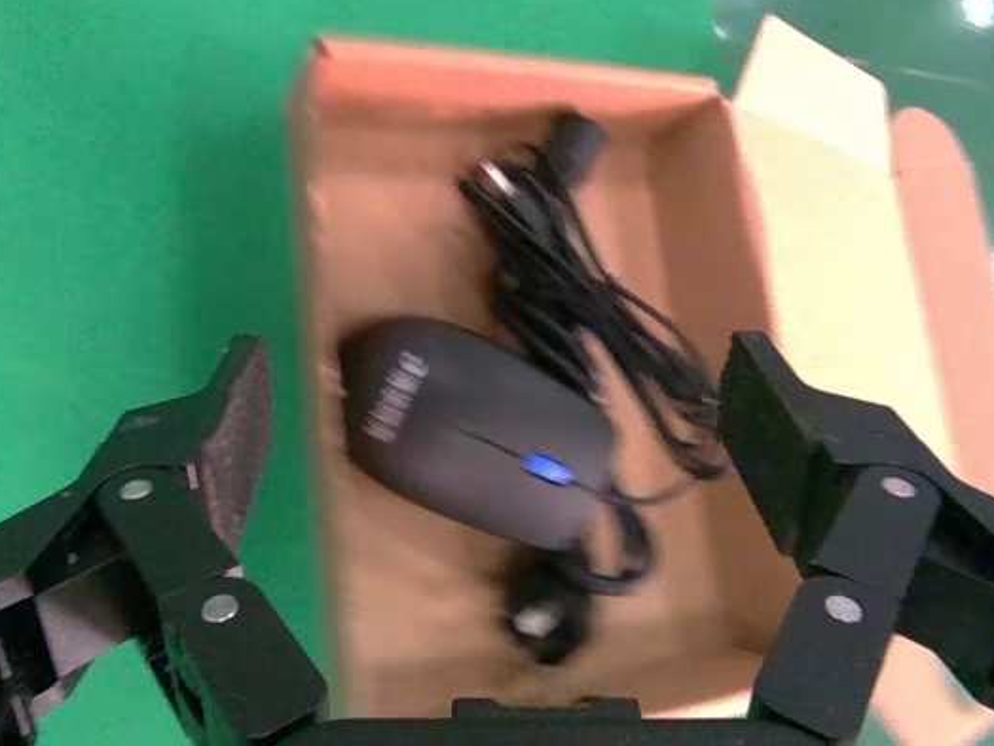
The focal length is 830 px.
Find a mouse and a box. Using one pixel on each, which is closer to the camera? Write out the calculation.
Mouse: pixel (475, 435), depth ≈ 28.7 cm
Box: pixel (782, 207), depth ≈ 42.0 cm
Compare the depths: 28.7 < 42.0
Closer to the camera: mouse
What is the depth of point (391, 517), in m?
0.302
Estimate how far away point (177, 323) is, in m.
0.288
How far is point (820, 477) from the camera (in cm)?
11.6
